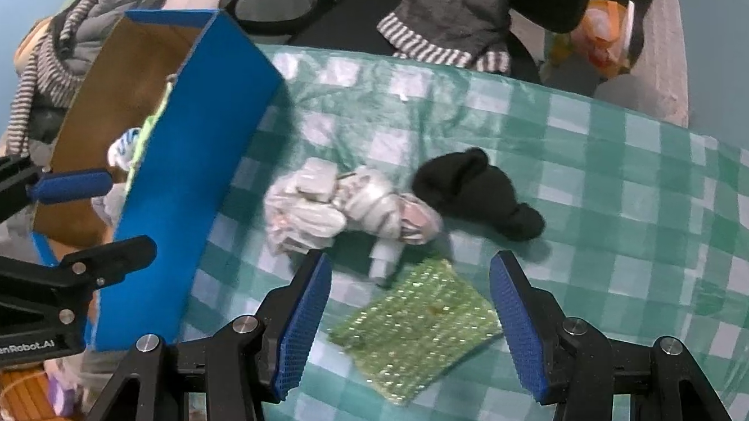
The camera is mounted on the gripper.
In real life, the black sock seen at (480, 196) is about 89 mm long.
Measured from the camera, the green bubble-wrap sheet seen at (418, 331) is 224 mm away.
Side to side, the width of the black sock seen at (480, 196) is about 44 mm.
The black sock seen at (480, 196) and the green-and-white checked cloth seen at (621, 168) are 127 mm apart.
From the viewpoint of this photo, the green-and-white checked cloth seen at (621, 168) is 244 mm away.
